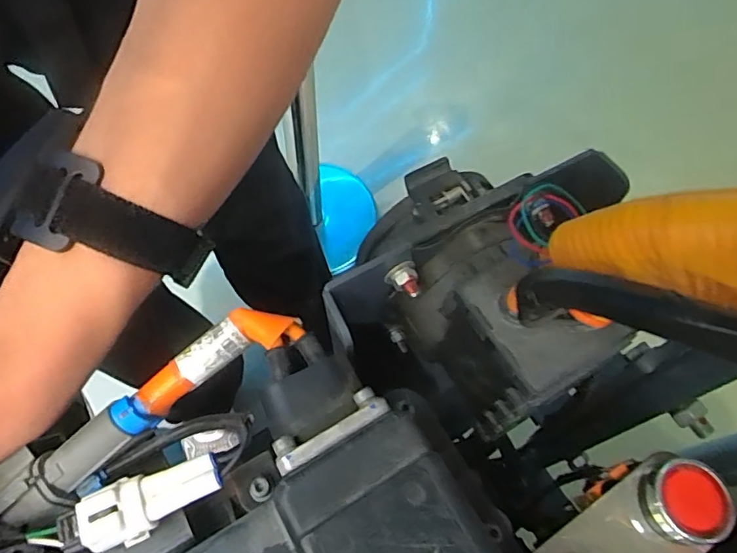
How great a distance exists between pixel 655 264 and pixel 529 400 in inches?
2.48

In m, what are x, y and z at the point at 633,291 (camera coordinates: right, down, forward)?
(0.059, 0.003, 0.111)

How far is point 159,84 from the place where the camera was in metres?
0.184

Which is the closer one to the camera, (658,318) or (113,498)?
(658,318)

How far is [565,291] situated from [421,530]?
0.078 meters

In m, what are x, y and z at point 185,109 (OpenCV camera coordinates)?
(-0.064, -0.059, 0.183)

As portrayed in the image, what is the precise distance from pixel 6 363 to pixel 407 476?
146 millimetres

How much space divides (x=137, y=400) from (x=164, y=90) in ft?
0.363

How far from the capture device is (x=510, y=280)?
17.7cm

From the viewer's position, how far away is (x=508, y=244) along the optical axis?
22.4cm

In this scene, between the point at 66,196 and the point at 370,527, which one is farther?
the point at 66,196

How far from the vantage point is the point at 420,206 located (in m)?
0.224

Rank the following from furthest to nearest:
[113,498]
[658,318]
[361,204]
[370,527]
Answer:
[361,204], [113,498], [370,527], [658,318]

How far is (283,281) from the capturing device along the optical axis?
2.187 feet

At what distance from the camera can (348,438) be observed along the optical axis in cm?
16.1

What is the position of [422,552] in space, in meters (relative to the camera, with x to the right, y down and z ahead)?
(0.015, 0.077, 0.142)

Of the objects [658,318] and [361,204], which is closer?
[658,318]

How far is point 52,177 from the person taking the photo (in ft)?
0.633

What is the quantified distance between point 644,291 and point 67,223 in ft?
0.609

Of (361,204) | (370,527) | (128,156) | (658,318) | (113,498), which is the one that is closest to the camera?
(658,318)

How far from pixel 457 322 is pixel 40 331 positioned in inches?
6.05

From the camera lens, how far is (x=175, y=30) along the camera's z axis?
18.4cm

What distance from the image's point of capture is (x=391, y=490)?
15.0 cm
